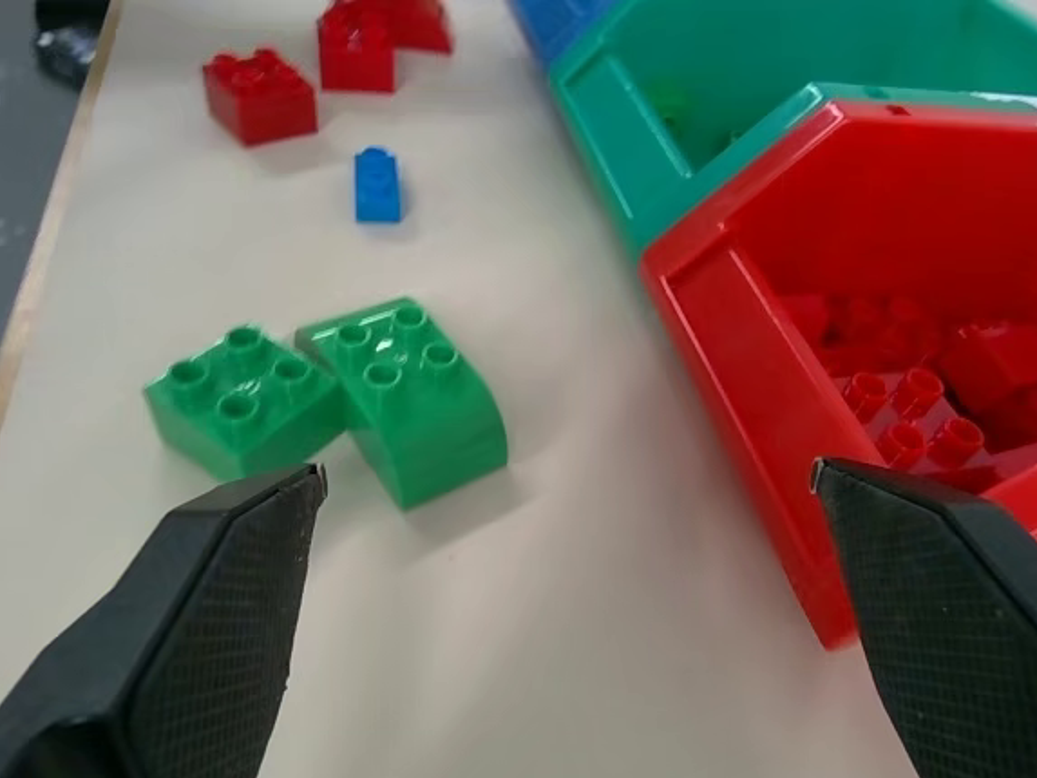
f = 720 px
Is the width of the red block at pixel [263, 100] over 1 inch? yes
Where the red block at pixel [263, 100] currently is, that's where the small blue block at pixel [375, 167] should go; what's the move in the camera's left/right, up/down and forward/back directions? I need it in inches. left by 1.7, up by 1.0, forward by 0.2
